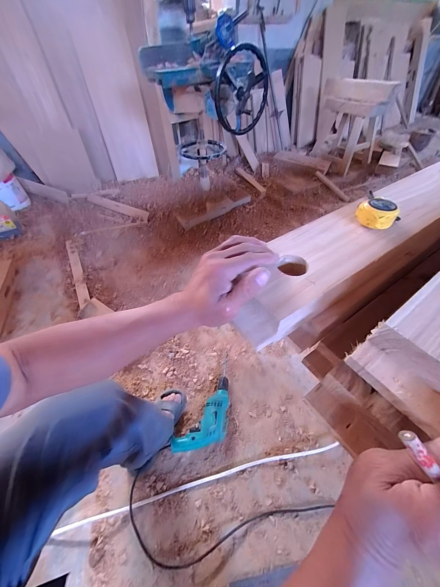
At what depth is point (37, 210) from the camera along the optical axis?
1.841 metres

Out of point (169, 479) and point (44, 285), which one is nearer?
point (169, 479)

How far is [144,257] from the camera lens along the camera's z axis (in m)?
1.415

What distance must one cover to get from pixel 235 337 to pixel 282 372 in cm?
25.0

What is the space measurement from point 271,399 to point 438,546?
0.731m

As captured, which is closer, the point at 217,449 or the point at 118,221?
the point at 217,449

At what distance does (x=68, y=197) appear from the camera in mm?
1844

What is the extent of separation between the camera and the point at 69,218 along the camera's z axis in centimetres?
175.0

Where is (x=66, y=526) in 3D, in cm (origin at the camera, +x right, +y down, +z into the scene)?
(-41.8, 63.5, 59.4)

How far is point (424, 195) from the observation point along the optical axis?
436mm

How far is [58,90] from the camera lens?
155.6cm

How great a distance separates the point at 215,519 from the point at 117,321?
722 mm

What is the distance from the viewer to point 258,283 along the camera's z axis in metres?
0.251

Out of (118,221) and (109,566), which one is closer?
(109,566)

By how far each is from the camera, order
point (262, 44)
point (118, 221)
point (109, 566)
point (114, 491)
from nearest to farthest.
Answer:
point (109, 566) < point (114, 491) < point (118, 221) < point (262, 44)

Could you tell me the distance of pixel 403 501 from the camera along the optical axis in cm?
16.6

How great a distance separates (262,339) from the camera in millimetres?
265

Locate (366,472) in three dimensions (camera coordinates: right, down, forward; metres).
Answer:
(0.129, 0.157, 0.192)

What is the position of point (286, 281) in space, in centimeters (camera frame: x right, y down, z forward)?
(8.7, -1.5, 28.6)

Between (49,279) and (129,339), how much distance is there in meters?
1.248

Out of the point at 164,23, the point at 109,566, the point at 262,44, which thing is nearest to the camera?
the point at 109,566

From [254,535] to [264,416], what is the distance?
0.306m

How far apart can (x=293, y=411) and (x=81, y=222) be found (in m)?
1.861
